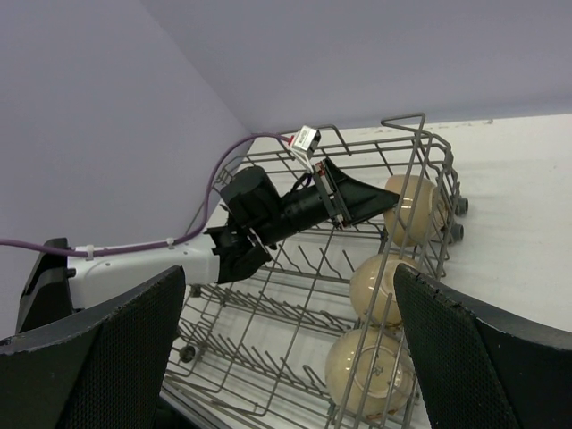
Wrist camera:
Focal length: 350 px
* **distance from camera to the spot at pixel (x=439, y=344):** 10.3 centimetres
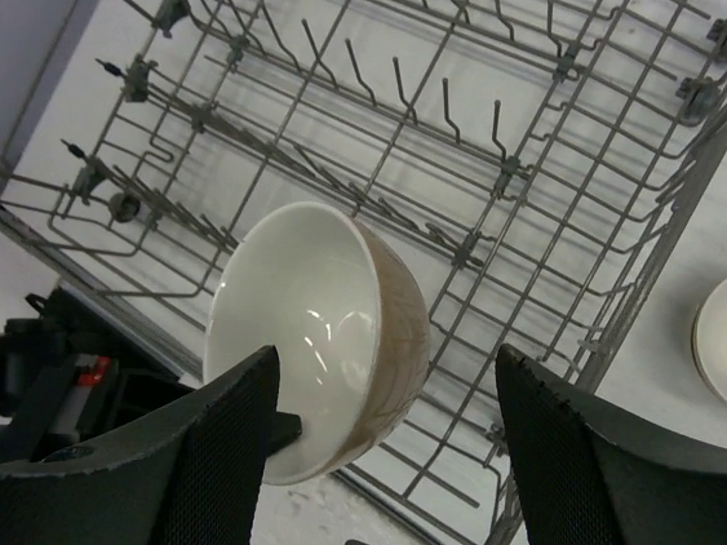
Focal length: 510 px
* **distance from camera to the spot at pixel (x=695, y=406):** 41.0 centimetres
